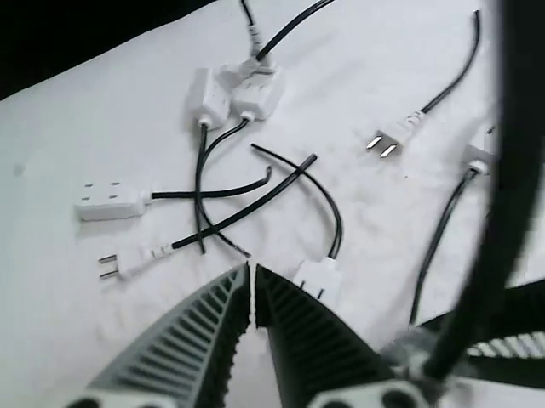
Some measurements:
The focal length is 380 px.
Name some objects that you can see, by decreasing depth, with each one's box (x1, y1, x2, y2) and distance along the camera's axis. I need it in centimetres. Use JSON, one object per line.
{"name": "black cable", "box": [421, 10, 481, 114], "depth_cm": 32.6}
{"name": "white electrical plug", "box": [232, 70, 285, 121], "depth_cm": 31.3}
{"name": "white electrical plug", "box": [247, 25, 272, 69], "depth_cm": 31.2}
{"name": "white electrical plug", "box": [187, 68, 231, 129], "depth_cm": 30.8}
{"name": "black cable", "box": [194, 124, 208, 254], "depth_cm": 30.8}
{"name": "black cable", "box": [171, 154, 318, 250], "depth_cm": 29.0}
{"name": "white electrical plug", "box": [74, 181, 152, 221], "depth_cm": 28.9}
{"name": "black cable", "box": [196, 118, 251, 258], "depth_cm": 28.7}
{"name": "white electrical plug", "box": [367, 111, 426, 158], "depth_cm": 28.3}
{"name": "white electrical plug", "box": [99, 245, 175, 280], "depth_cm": 27.1}
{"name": "black cable", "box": [151, 167, 272, 200], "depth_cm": 26.9}
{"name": "black cable", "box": [251, 144, 343, 259], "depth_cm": 25.3}
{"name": "white electrical plug", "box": [293, 258, 342, 310], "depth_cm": 24.2}

